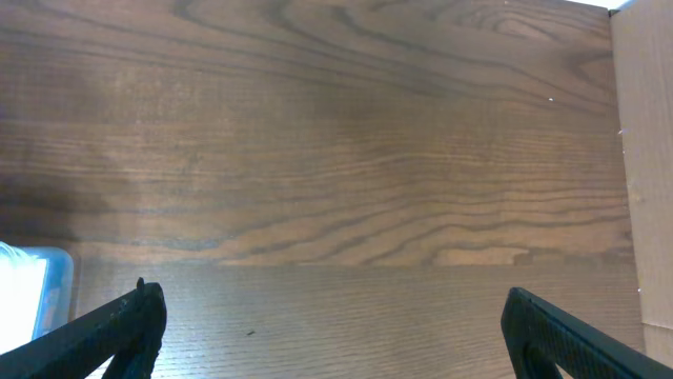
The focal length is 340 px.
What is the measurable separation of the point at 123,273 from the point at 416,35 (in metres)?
0.401

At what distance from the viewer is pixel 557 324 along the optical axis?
0.241ft

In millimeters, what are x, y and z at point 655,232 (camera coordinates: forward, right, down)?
(415, 395, 54)

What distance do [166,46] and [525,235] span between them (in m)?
0.446

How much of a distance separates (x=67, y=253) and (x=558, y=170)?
0.539 meters

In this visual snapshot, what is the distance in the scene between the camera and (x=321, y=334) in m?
0.335

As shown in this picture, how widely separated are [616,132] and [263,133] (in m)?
0.465

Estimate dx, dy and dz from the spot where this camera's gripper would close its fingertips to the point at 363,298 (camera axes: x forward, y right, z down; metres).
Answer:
(0.255, 0.031, 0.078)

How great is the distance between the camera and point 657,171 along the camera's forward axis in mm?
415

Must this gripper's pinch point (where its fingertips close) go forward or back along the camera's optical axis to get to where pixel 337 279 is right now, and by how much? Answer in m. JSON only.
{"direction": "forward", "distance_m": 0.251}

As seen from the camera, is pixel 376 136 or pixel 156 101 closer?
pixel 156 101

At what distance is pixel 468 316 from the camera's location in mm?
372

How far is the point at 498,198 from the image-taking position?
0.400 m

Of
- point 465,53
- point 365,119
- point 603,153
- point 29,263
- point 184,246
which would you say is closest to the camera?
point 29,263

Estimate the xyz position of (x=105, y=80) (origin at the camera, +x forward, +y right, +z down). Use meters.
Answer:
(0.324, -0.218, -0.103)

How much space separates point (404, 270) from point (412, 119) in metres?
0.168

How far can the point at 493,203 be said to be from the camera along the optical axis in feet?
1.305

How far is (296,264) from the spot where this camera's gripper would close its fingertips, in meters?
0.251

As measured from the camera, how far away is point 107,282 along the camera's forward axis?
30.2 cm

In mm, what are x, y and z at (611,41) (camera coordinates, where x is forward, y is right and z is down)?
(474, 390, -205)

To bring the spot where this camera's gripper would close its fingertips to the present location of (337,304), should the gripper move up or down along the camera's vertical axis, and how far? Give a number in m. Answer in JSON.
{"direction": "down", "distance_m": 0.082}

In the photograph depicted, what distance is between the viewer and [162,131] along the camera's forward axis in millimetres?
329

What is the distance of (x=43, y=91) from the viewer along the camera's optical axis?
0.311 metres

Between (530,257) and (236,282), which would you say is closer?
(236,282)

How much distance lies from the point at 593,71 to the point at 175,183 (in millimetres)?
546

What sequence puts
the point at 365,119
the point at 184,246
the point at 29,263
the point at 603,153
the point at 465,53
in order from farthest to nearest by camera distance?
the point at 603,153 > the point at 465,53 > the point at 365,119 > the point at 184,246 > the point at 29,263

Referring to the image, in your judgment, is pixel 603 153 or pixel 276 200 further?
pixel 603 153
